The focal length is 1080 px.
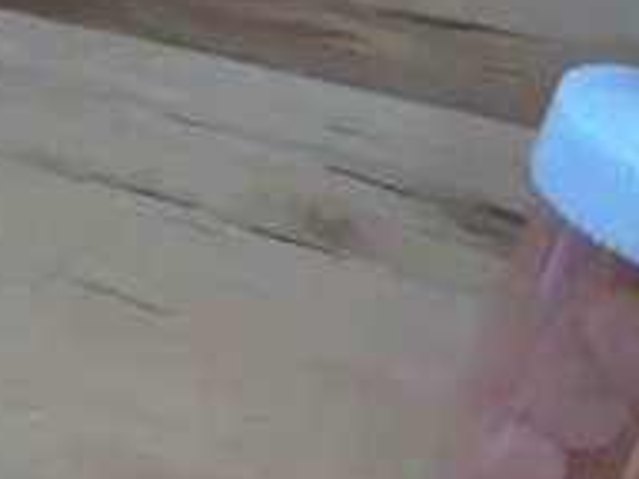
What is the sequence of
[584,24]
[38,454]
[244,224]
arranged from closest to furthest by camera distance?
[584,24] → [244,224] → [38,454]

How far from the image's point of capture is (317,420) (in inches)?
4.79

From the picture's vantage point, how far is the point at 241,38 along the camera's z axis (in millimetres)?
113

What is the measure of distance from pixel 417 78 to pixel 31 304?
6.2 cm

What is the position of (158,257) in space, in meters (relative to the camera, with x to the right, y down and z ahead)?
(-0.018, 0.002, 0.127)

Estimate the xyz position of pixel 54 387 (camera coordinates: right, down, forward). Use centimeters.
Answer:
(-3.3, 1.9, 14.2)

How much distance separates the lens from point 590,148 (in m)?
0.076

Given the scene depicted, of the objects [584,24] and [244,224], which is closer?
[584,24]

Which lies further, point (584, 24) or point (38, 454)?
point (38, 454)

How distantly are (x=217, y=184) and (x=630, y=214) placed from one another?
0.056 metres

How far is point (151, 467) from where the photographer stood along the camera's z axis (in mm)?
138

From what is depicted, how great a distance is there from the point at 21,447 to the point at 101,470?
1.3 centimetres

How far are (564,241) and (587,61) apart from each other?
17 millimetres

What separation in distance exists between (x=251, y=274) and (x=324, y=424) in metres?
0.019

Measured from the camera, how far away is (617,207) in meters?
0.074

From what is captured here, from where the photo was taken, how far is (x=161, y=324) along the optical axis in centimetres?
13.0

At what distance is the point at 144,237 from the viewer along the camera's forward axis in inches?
4.99

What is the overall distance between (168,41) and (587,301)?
51mm

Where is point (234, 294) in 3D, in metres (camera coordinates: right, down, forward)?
(-0.009, 0.006, 0.123)

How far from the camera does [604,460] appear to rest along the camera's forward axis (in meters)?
0.105

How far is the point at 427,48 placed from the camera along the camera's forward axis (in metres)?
0.103

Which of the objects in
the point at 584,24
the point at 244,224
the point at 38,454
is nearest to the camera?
the point at 584,24
